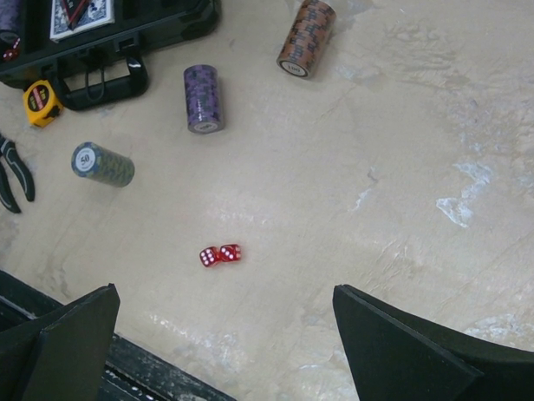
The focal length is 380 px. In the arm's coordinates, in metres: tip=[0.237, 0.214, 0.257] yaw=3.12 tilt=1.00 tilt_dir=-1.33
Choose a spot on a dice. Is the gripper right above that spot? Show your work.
Dice: pixel (231, 255)
Where the gripper would land: (318, 284)
Gap right in the picture ≈ -0.085 m
Gap up in the picture ≈ 0.029 m
Picture right, in the arm's axes = (cos(yaw), sin(yaw)) = (cos(3.12), sin(3.12)) = (-1.000, 0.022)
Picture up, in the arm's axes = (-sin(yaw), cos(yaw)) = (-0.022, -1.000)
Move = gap right × picture right + gap up × picture up = -0.085 × (-1.000, 0.022) + 0.029 × (-0.022, -1.000) = (0.084, -0.031) m
Goal = tip + move = (0.237, 0.214) + (0.084, -0.031) = (0.321, 0.183) m
Length of the move = √(0.084² + (-0.031)²) = 0.090 m
Lined up (within 0.02 m)? 0.090 ≥ 0.02, so no
